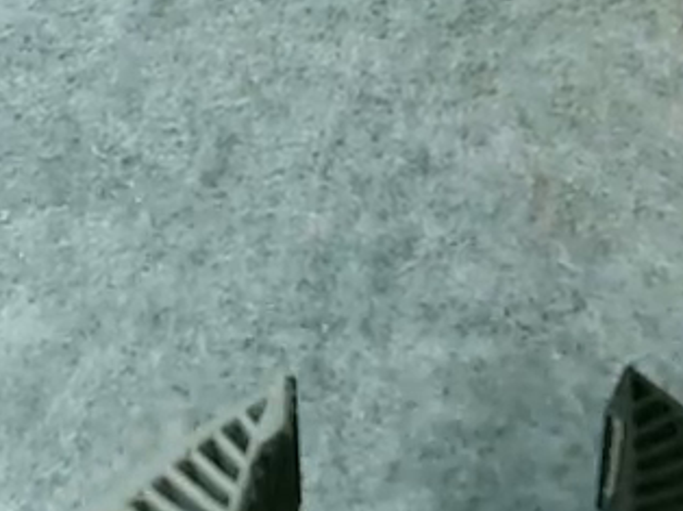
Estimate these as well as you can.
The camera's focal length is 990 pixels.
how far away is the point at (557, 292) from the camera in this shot ~15.2 cm.
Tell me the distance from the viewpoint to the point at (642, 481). ~10.2 cm.
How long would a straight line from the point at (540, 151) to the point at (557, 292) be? ~2.4 cm.
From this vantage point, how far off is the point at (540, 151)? ~15.9 cm.
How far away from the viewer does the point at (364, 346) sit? ~15.5 cm.
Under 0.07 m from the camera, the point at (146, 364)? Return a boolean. False
